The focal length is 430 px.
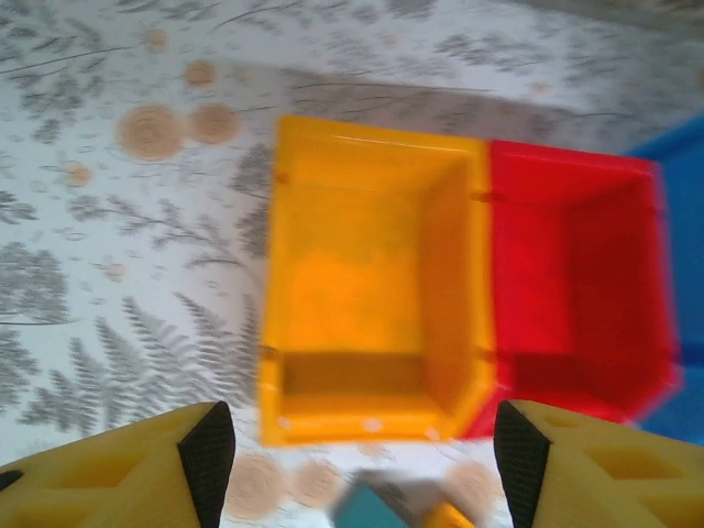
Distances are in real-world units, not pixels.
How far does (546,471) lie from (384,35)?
1.114 ft

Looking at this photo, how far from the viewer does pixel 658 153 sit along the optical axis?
0.30 m

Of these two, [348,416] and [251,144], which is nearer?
[348,416]

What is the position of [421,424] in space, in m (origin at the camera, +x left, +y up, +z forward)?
(-0.039, -0.093, 0.250)

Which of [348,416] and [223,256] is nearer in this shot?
[348,416]

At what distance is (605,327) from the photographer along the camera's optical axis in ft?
0.96

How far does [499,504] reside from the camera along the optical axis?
298mm

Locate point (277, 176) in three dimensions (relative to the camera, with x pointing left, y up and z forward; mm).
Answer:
(40, 46, 221)

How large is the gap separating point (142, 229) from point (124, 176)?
37 millimetres

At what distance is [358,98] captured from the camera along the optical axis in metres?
0.32

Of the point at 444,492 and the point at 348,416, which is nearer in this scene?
the point at 348,416

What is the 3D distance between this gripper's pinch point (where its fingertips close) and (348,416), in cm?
15.7

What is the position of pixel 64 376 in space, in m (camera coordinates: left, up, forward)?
(0.174, -0.067, 0.253)

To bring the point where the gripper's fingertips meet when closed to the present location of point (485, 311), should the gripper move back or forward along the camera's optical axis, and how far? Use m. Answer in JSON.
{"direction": "forward", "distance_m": 0.138}

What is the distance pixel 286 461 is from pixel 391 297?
4.99 inches

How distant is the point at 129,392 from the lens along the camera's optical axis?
25.9 centimetres

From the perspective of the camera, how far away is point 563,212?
33.4 cm

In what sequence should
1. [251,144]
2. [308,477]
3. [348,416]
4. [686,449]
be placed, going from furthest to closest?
[251,144]
[308,477]
[348,416]
[686,449]

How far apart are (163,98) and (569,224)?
31.1cm

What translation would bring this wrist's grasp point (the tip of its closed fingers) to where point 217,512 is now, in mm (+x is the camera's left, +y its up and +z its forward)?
(30, -15, -8)

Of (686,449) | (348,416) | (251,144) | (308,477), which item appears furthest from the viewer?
(251,144)

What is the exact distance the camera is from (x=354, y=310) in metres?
0.29

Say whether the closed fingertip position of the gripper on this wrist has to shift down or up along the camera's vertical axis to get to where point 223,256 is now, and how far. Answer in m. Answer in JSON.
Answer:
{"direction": "up", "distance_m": 0.040}

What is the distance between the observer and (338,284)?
11.59 inches

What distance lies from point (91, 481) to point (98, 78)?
0.974 feet

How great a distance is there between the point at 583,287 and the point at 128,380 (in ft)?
1.04

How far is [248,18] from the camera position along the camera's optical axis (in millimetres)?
312
